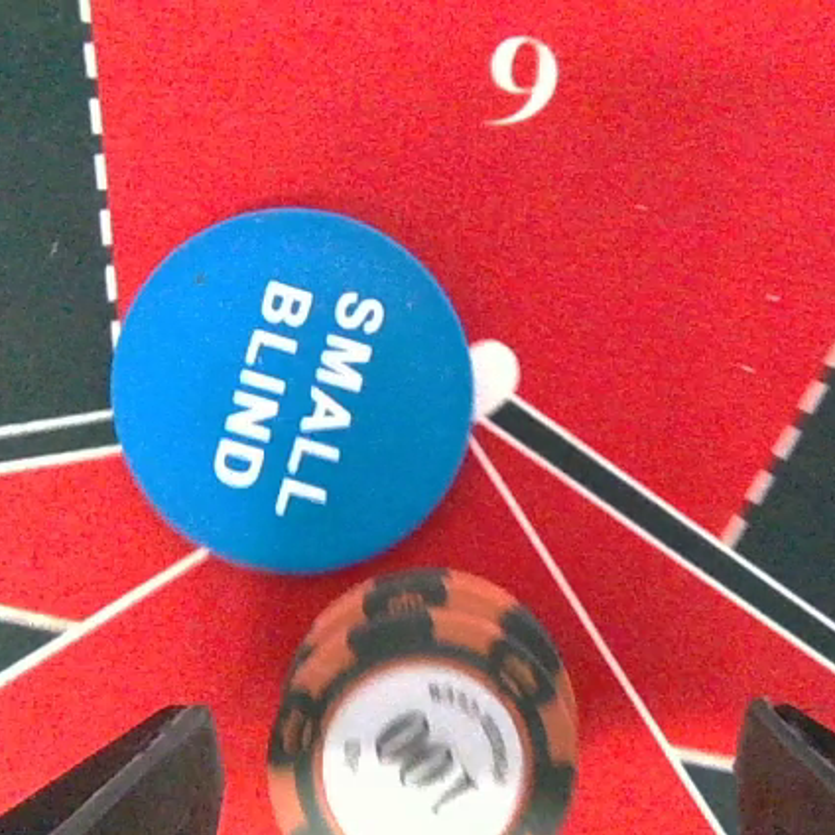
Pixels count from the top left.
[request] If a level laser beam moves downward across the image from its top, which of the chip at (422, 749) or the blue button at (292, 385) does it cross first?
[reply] The blue button.
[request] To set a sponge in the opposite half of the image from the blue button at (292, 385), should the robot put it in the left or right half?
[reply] Right.
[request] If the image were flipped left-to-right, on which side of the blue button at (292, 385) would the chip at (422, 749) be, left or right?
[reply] Left.
